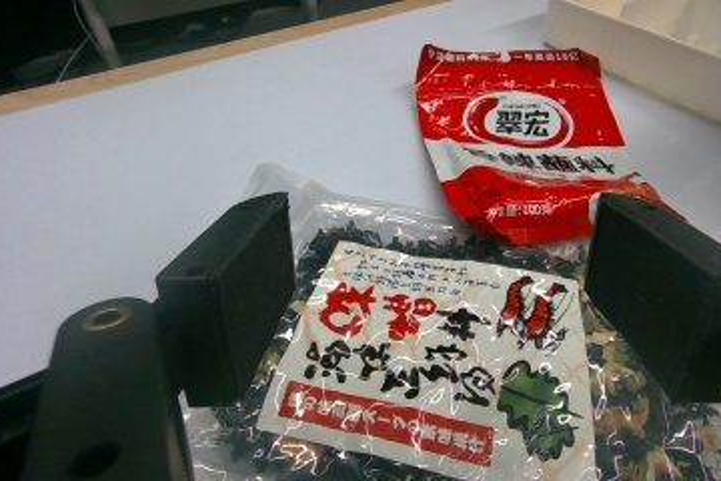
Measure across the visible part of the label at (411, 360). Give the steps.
Actual span ≈ 12.0 cm
Endpoints: (290, 340), (588, 390)
Span in the image = √((588 − 290)² + (390 − 340)²) = 302 px
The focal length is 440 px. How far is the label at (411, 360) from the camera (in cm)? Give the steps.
Distance from the camera = focal length × actual span ÷ span in the image = 440 × 12.0 ÷ 302 = 17.5 cm
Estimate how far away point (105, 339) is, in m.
0.064
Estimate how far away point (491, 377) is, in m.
0.169
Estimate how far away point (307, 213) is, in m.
0.251
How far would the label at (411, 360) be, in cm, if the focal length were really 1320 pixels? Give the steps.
Distance from the camera = focal length × actual span ÷ span in the image = 1320 × 12.0 ÷ 302 = 52.5 cm
